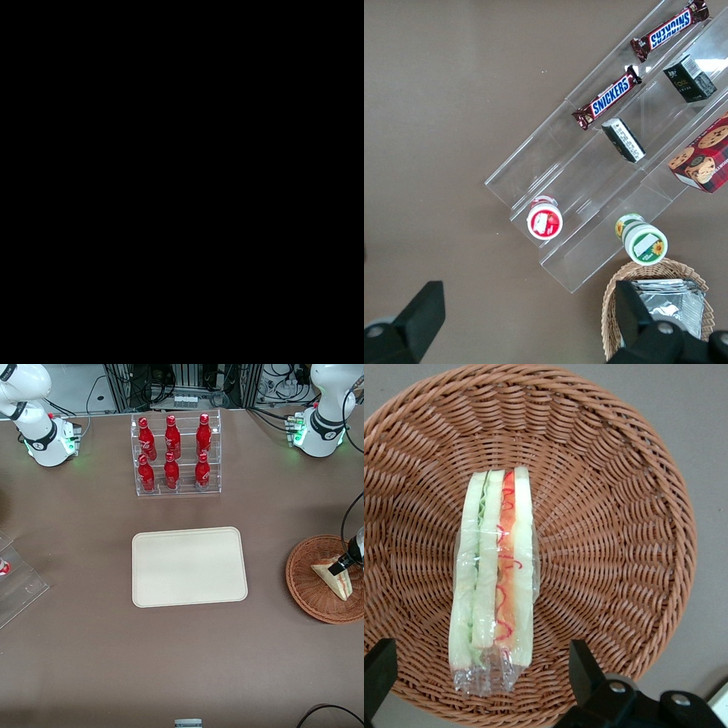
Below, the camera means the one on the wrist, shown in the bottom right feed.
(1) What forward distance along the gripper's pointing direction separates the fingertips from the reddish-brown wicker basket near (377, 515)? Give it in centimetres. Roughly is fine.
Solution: ~11 cm
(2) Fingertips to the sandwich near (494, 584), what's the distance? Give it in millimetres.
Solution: ~36 mm
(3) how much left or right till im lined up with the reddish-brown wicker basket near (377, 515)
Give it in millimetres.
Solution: 101 mm to the left
